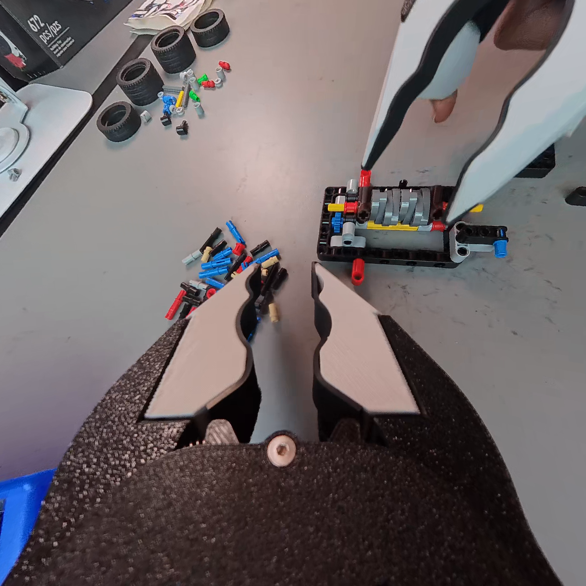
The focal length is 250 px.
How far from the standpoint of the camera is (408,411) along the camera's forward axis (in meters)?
0.06

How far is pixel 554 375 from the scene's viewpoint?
4.95 inches

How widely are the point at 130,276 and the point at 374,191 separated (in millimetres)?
198

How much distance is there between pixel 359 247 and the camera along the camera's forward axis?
16.1 centimetres

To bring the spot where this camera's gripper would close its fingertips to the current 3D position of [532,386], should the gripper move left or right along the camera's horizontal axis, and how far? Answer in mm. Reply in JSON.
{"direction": "right", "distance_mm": 123}

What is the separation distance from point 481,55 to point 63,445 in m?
0.43

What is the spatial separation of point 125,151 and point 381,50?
0.27 m

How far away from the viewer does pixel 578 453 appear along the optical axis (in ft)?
0.38

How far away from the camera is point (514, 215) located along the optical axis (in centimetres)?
15.6

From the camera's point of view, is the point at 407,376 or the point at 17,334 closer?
the point at 407,376

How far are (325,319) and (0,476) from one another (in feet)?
0.84

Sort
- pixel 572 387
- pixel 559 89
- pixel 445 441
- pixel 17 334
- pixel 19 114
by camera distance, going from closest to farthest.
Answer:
pixel 445 441 < pixel 559 89 < pixel 572 387 < pixel 17 334 < pixel 19 114

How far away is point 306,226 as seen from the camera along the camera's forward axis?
18.6 centimetres

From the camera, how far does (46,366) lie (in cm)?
19.3

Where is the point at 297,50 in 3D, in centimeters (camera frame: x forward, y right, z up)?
(25.3, 0.5, 24.9)

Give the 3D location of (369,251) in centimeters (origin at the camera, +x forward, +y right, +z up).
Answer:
(16.0, 5.0, 2.7)

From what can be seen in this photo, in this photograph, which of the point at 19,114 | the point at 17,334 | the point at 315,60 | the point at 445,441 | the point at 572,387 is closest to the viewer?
the point at 445,441

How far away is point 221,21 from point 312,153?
0.22 m

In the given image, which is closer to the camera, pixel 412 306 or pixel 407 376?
pixel 407 376

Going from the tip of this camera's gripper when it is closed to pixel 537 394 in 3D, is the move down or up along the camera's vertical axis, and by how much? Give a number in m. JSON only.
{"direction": "down", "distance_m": 0.066}

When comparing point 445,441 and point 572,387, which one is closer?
point 445,441

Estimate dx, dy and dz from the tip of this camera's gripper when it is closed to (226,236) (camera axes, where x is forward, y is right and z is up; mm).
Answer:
(45, -54, 31)

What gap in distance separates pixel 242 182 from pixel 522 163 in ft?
0.60

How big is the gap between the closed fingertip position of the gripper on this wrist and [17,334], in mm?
246

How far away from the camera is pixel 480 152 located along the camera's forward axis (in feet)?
0.35

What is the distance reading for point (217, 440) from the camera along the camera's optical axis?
5.7 cm

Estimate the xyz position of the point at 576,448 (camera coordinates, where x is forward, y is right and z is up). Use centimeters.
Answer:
(11.5, 13.3, -7.3)
